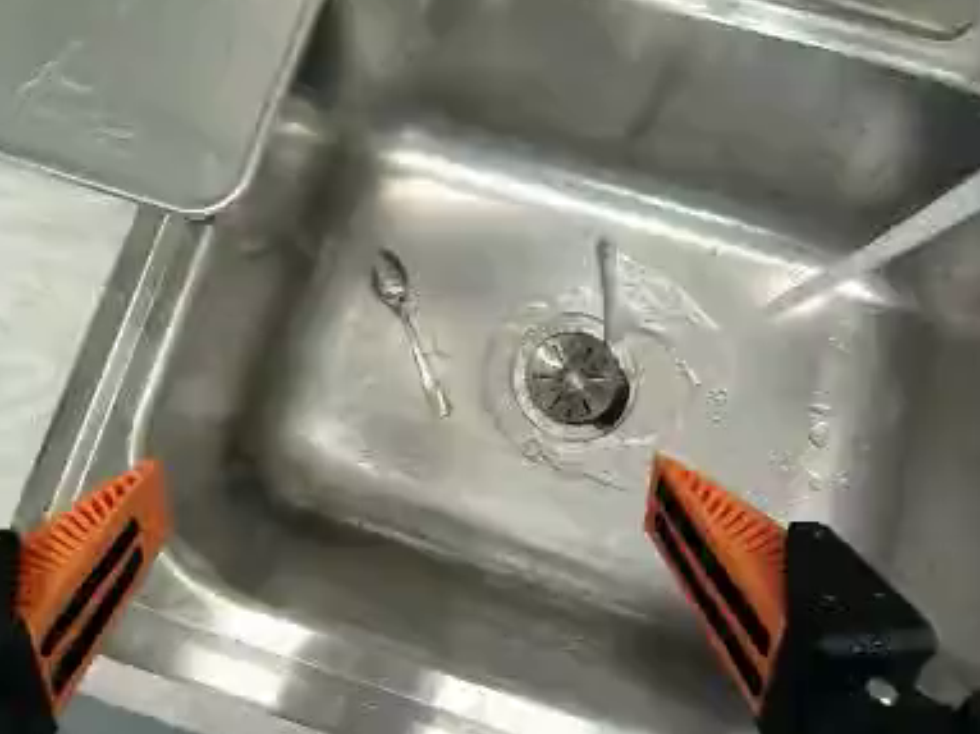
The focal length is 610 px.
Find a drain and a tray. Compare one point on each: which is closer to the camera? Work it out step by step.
Drain: pixel (574, 372), depth ≈ 55.6 cm
Tray: pixel (103, 19), depth ≈ 37.5 cm
Comparison: 37.5 < 55.6
Closer: tray
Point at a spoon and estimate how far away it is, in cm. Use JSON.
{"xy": [392, 287], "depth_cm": 55.8}
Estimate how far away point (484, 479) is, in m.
0.542
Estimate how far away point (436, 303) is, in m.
0.562
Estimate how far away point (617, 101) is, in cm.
46.1
